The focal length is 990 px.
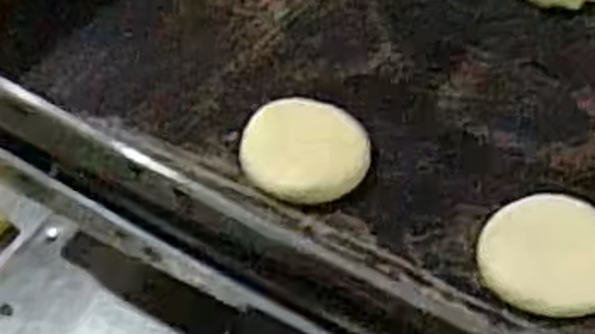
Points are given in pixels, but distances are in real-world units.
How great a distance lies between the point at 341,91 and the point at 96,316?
23.4 cm

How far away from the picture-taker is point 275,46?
62.0 cm

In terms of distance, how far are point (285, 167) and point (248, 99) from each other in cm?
7.3

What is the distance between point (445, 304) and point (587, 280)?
69mm

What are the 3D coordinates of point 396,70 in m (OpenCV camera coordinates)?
(0.060, -0.059, 0.599)

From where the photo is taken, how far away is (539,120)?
56.8 centimetres

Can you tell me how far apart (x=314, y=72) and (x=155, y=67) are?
3.82 inches

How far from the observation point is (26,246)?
71.2 cm

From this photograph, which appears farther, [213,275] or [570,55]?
[570,55]

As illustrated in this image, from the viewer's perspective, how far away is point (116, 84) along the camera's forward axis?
1.928 feet

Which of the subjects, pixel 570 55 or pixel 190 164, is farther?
pixel 570 55

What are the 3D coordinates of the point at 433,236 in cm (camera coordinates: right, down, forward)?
(7.2, 3.6, 51.9)

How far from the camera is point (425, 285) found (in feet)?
1.605

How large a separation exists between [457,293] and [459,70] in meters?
0.163

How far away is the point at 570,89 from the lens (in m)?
0.581

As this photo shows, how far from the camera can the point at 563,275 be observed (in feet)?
1.564

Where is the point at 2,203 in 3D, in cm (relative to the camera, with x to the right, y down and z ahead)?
(-21.5, 2.7, 72.0)

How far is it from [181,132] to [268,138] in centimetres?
5.6

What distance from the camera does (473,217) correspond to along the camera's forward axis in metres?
0.527

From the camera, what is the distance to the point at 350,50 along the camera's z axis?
0.617 meters
